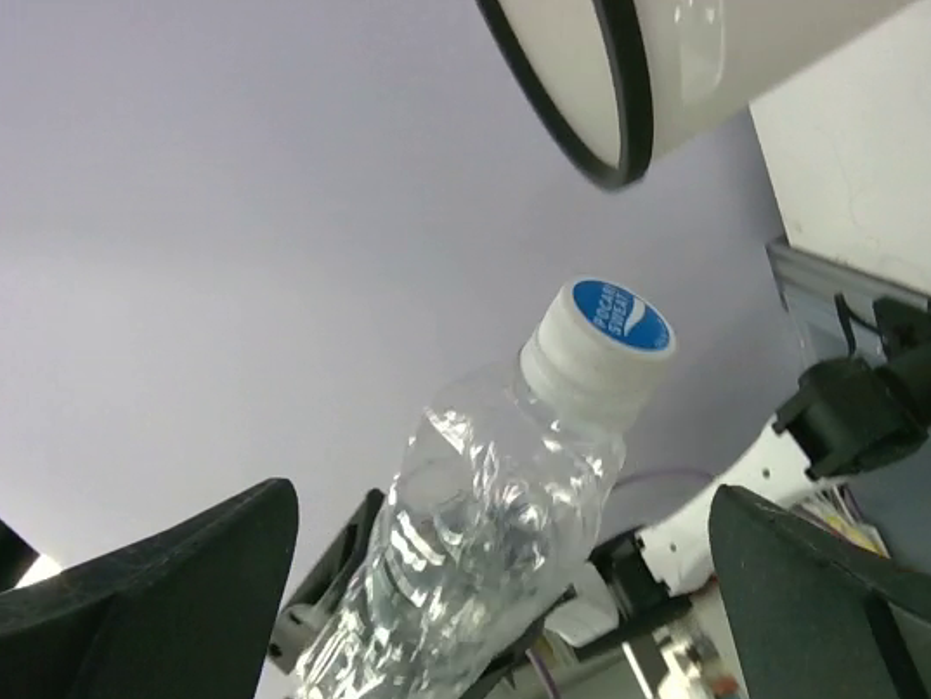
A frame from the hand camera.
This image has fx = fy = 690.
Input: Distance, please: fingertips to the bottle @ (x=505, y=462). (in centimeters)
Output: Around 4.9 centimeters, I'd say.
